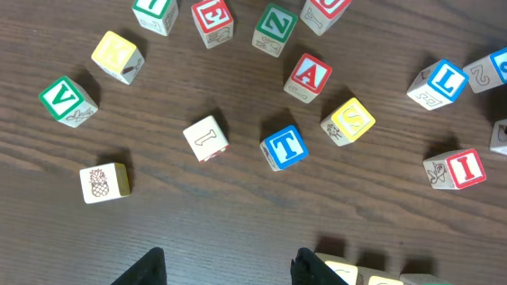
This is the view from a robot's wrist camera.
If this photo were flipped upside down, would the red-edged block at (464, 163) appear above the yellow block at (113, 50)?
Yes

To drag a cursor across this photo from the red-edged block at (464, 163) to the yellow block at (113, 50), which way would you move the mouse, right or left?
Left

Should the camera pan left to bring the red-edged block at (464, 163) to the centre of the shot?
No

